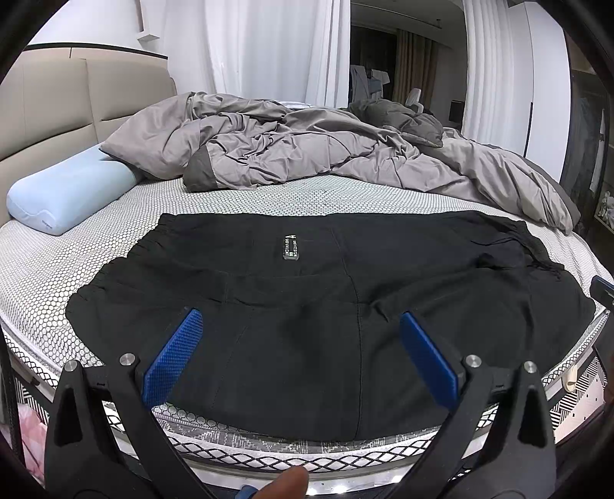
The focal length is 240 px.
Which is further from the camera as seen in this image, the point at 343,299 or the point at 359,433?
the point at 343,299

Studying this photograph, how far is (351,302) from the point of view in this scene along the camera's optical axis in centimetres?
29.6

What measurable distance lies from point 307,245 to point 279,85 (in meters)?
1.776

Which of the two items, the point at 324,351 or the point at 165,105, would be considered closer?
the point at 324,351

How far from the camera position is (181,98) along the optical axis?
0.828 meters

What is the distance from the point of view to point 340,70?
1.533 metres

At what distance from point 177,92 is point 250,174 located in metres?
1.604

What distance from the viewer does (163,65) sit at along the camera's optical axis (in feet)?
4.096

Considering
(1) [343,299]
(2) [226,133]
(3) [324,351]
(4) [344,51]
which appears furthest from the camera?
(4) [344,51]

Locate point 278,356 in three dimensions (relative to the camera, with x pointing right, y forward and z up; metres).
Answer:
(-0.022, 0.226, -0.114)

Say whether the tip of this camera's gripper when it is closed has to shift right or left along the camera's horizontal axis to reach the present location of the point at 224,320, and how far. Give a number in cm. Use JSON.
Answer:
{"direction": "left", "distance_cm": 8.7}

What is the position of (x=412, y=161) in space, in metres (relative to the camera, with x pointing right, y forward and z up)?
(0.422, 0.786, 0.315)

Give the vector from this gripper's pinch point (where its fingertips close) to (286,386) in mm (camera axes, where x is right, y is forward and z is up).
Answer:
(-12, 67, -99)

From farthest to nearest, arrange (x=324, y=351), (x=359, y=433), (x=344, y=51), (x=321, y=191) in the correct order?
(x=344, y=51), (x=321, y=191), (x=324, y=351), (x=359, y=433)

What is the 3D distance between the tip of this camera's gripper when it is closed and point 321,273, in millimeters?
226

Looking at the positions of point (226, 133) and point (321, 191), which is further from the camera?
point (226, 133)

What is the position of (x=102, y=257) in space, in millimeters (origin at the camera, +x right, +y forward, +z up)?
(-386, 351, -24)

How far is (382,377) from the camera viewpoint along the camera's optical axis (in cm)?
20.7

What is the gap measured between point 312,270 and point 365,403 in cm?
21.4

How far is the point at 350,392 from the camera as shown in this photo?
0.195 meters

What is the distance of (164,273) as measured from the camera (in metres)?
0.312

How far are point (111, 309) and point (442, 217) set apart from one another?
69.4 cm

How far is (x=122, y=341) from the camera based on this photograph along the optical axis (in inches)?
7.78

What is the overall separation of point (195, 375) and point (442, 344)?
0.216 metres

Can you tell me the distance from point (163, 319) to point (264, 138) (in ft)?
2.546

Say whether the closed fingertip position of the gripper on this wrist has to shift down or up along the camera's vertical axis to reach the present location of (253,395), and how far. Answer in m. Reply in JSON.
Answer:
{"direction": "down", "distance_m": 0.105}

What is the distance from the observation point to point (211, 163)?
0.685m
